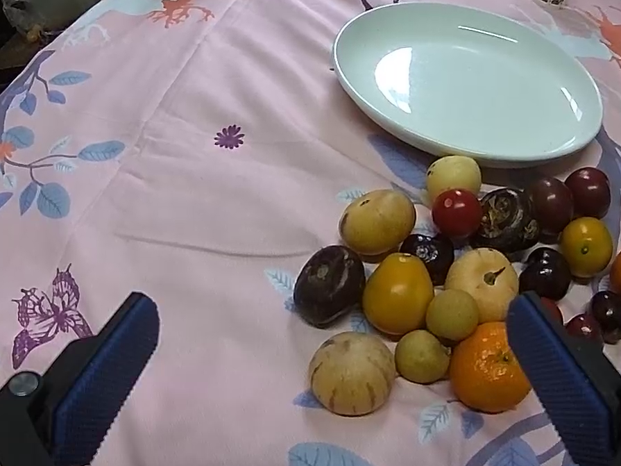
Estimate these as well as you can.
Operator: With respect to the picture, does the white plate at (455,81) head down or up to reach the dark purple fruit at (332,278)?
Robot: down
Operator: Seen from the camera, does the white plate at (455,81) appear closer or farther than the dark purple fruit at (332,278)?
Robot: farther
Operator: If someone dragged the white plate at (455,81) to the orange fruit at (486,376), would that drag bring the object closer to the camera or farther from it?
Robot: closer
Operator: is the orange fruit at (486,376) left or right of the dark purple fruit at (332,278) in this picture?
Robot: right
